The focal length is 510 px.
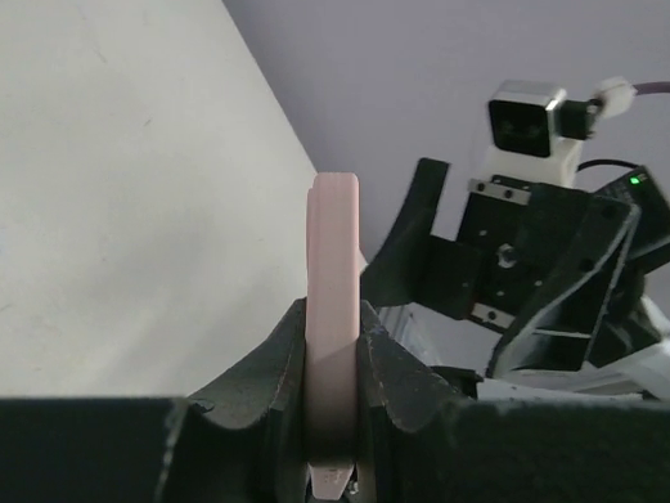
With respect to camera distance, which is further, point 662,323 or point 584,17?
point 584,17

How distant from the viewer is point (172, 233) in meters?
0.461

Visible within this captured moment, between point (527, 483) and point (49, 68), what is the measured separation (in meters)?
0.476

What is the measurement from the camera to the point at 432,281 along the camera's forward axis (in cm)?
35.2

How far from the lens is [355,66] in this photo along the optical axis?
2.422 ft

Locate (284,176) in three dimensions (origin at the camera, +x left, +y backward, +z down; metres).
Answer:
(0.067, -0.674, -0.099)

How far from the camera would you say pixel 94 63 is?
0.451m

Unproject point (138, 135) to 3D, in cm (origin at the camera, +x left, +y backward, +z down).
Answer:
(18.3, -46.7, -10.7)

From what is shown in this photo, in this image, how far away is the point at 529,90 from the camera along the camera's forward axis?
0.311 metres

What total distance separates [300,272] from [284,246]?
0.038m

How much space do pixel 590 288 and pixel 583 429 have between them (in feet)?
0.912

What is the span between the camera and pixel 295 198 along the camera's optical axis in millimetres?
677

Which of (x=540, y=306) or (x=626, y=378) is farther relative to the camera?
(x=626, y=378)

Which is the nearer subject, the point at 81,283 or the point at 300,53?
the point at 81,283

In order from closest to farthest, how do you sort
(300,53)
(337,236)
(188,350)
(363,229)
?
(337,236)
(188,350)
(300,53)
(363,229)

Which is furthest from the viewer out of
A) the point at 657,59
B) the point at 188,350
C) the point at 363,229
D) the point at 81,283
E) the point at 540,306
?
the point at 363,229

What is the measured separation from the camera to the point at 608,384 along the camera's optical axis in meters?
0.480

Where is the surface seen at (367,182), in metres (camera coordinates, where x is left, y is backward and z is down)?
(-0.051, -0.810, -0.111)

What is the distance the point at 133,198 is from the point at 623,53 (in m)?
0.617

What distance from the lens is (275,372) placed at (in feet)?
0.295

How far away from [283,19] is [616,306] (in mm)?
597

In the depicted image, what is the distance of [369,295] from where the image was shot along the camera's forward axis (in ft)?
1.029

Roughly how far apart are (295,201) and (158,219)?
24.9cm
